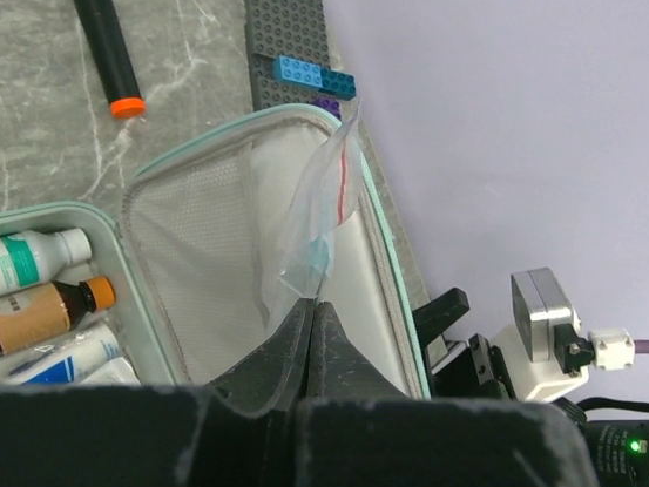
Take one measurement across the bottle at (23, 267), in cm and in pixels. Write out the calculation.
True size ≈ 4.2 cm
Opposite edges: (13, 235), (29, 286)
Apparent size = √((29 - 13)² + (286 - 235)²) = 53 px
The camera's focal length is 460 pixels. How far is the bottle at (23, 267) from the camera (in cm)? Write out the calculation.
Depth = focal length × true size / apparent size = 460 × 4.2 / 53 = 36.5 cm
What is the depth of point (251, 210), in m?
0.283
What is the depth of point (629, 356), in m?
0.232
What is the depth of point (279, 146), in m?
0.261
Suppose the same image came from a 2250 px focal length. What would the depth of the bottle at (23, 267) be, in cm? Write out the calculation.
Depth = focal length × true size / apparent size = 2250 × 4.2 / 53 = 178.3 cm
